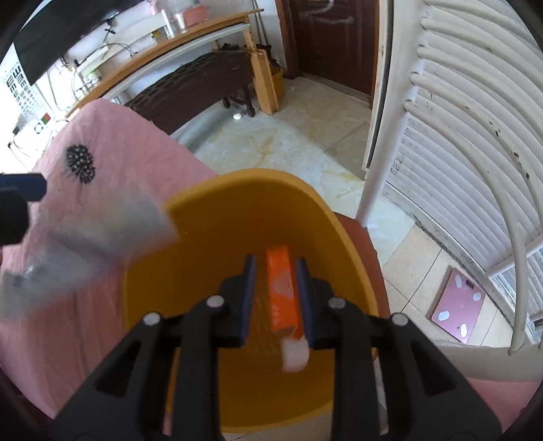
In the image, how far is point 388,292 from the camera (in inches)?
25.81

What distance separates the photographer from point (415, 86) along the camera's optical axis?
0.16 meters

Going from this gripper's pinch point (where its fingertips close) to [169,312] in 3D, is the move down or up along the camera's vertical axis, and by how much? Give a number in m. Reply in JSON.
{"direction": "down", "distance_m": 0.087}

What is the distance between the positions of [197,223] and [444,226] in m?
0.86

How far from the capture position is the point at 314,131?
3.797 feet

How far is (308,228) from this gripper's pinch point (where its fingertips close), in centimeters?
8.1

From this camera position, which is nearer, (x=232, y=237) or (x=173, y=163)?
(x=232, y=237)

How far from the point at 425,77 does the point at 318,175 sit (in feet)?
2.79

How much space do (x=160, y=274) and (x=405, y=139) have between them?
0.76 m

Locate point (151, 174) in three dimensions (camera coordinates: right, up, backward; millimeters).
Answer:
(-186, 61, -273)

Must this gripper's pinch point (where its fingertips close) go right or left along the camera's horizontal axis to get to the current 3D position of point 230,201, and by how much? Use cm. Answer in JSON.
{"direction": "left", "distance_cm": 4.7}

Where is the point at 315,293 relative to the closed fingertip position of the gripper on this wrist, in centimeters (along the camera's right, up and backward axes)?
(1.7, 0.1, 4.2)

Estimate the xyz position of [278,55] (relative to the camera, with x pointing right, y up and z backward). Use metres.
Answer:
(0.031, 1.411, -1.468)

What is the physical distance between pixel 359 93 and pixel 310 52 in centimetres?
53.0

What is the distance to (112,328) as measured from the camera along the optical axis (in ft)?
0.41

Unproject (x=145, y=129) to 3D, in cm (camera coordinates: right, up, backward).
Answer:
(-20.3, 13.4, -26.4)

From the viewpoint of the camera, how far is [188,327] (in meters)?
0.06

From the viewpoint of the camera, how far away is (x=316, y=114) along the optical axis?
1.25 m

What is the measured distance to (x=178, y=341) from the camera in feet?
0.21

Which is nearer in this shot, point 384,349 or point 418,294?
point 384,349

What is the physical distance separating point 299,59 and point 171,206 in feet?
6.03

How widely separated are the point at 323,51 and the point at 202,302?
1730 mm

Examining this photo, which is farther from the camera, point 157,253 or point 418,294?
point 418,294

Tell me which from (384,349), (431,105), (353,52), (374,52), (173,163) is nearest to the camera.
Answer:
(384,349)

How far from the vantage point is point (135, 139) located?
242mm

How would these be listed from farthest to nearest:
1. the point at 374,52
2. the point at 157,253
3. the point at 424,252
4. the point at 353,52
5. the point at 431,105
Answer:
the point at 353,52 → the point at 374,52 → the point at 424,252 → the point at 431,105 → the point at 157,253

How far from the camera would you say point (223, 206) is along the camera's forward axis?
0.22 metres
